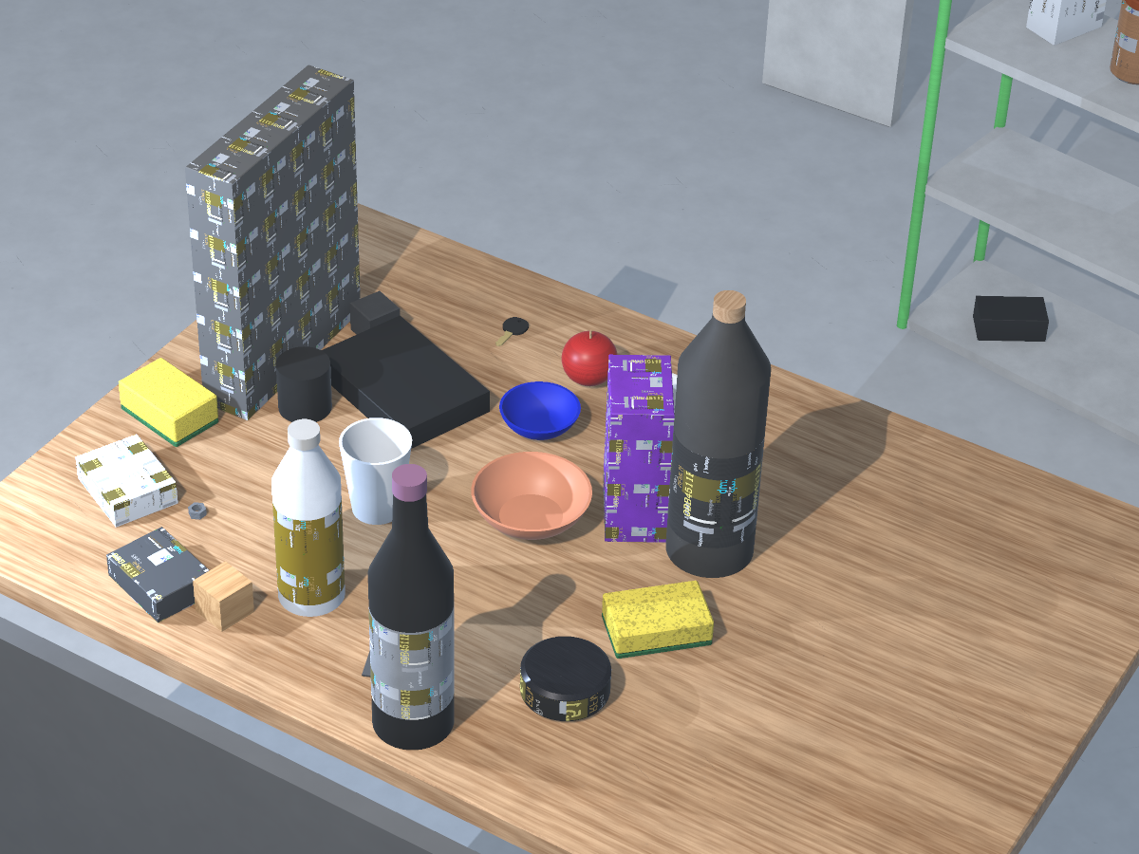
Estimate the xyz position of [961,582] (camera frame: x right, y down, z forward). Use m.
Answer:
(0.387, 0.153, 2.642)

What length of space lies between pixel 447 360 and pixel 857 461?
1.466 feet

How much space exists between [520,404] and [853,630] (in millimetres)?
458

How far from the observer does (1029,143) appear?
420.7cm

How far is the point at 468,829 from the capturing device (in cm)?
345.3

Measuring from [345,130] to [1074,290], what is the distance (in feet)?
6.306

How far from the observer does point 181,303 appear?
14.080ft

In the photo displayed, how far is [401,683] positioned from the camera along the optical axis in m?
2.395

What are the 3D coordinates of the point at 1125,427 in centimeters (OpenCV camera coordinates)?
(85.0, 0.1, 408.8)

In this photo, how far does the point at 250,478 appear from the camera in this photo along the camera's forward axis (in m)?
2.732

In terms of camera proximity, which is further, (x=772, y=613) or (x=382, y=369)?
(x=382, y=369)

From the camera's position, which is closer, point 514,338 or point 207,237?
point 207,237

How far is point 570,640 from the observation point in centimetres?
251.4

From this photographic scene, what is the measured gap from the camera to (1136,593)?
103.79 inches

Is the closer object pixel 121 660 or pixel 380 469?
pixel 380 469

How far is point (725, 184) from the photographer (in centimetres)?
458.8

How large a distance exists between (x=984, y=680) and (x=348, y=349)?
774 mm

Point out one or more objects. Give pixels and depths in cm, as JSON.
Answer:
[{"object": "sponge", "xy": [657, 619], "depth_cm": 254.6}, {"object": "bottle", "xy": [718, 444], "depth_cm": 252.6}]
